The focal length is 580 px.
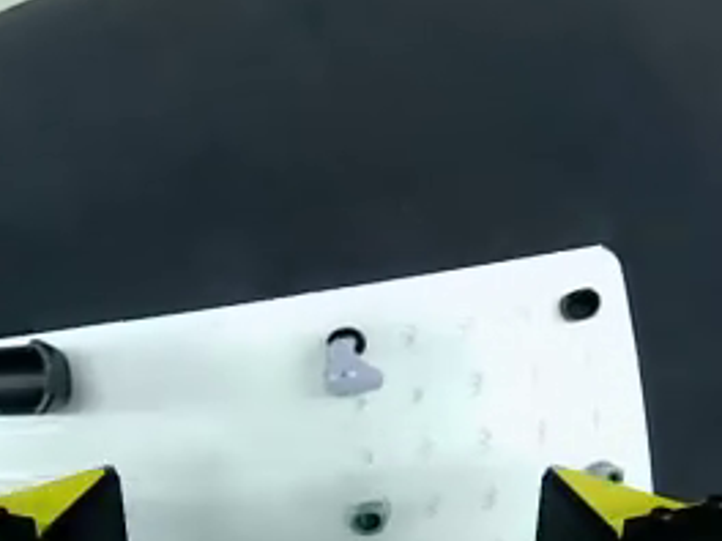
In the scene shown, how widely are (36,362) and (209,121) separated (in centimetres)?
11.6

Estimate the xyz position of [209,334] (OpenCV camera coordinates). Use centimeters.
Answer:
(-5.5, 2.3, 20.4)

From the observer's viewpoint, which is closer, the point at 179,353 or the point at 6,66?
the point at 179,353

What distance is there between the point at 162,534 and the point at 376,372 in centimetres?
10.7

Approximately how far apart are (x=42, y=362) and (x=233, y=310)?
0.073 metres

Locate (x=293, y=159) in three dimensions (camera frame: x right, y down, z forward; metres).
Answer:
(-0.025, -0.042, 0.217)

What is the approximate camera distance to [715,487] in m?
0.174

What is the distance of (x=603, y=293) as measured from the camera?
189 mm

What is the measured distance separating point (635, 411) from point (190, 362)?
159 millimetres

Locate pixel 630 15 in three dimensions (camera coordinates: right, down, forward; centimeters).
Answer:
(11.6, -11.1, 21.3)

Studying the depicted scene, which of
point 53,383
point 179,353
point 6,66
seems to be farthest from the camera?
point 6,66

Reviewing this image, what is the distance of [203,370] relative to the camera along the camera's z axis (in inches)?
7.94

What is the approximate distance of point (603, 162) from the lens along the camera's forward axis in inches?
7.97

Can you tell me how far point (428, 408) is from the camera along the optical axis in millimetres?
190

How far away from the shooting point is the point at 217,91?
228 mm

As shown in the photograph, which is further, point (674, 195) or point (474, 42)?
point (474, 42)

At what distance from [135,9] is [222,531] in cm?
23.5

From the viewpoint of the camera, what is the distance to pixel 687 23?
0.210 metres

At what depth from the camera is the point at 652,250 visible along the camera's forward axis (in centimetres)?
19.4

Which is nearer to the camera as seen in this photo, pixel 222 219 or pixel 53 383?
pixel 53 383

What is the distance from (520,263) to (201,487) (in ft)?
0.455

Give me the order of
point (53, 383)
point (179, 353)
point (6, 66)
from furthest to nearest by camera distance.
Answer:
1. point (6, 66)
2. point (179, 353)
3. point (53, 383)

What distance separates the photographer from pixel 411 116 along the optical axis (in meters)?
0.215
